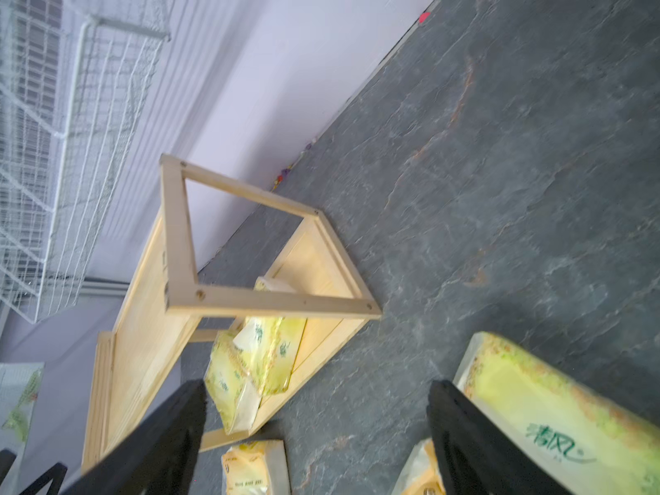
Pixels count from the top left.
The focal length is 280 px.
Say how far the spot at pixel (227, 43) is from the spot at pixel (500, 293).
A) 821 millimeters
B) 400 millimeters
B) 400 millimeters
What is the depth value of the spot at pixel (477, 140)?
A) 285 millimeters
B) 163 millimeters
A) 285 millimeters
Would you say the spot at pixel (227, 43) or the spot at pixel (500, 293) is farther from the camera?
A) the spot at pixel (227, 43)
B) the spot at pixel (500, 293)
A) the spot at pixel (227, 43)
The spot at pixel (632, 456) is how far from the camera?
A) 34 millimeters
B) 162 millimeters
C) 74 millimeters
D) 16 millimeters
B) 162 millimeters
